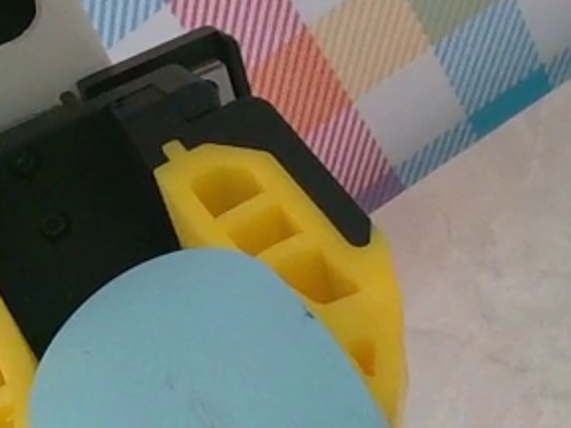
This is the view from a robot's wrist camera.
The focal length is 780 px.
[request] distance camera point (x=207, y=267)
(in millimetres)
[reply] 107 mm
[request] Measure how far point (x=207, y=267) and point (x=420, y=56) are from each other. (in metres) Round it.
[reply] 0.67 m
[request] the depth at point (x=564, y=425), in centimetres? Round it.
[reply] 48 cm
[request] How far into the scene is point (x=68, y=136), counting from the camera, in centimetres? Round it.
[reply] 15 cm
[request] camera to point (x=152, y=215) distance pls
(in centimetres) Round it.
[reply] 16 cm
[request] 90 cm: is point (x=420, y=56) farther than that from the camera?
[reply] no
